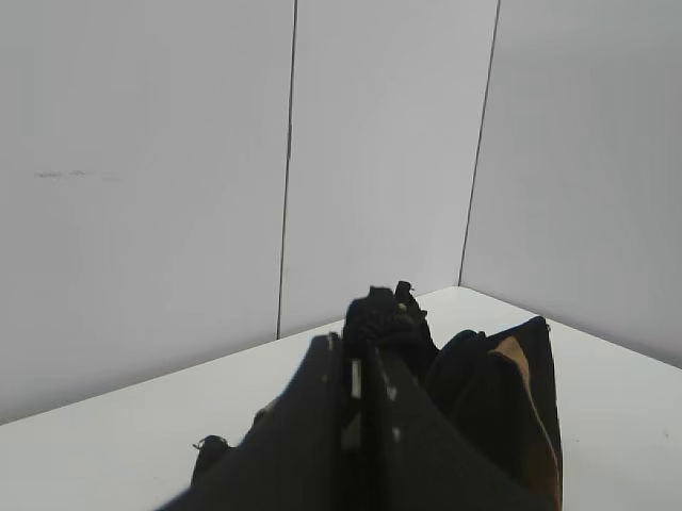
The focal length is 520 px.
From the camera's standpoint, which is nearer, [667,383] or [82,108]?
[82,108]

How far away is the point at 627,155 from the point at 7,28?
0.752 metres

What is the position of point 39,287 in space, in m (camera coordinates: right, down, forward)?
(-0.273, 0.045, 0.480)

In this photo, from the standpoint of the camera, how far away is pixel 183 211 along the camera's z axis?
1.832 feet

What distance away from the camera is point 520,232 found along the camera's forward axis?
89.4 centimetres

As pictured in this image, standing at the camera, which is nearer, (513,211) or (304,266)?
(304,266)

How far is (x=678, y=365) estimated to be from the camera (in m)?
0.738

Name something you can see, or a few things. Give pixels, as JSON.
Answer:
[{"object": "bag", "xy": [512, 405]}]

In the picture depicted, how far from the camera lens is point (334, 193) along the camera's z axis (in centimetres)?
70.6

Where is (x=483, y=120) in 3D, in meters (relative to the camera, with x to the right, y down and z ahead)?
(0.249, -0.206, 0.922)

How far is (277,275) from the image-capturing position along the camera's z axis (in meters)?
0.669

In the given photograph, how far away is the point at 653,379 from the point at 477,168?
1.434 feet

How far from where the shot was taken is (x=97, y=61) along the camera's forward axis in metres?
0.466

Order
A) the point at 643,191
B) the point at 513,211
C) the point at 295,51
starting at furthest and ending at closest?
the point at 513,211 → the point at 643,191 → the point at 295,51

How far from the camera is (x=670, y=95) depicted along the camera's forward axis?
0.705 metres

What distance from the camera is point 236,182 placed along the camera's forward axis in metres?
0.594

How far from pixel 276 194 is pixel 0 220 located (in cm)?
28.6

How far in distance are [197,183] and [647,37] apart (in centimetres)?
63.0
